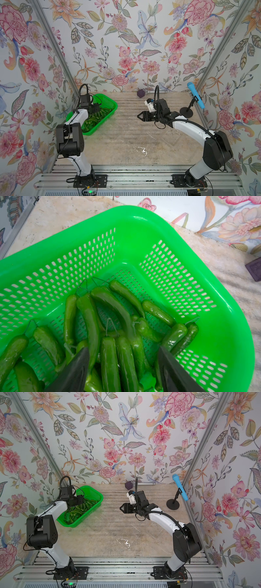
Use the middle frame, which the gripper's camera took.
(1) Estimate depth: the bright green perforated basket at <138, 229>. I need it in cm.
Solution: 16.8
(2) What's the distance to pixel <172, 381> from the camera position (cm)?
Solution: 7.4
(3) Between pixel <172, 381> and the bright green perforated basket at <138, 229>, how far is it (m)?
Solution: 0.174
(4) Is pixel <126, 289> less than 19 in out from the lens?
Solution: yep
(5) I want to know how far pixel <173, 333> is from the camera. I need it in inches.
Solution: 7.5
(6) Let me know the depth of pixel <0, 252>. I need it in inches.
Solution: 8.9
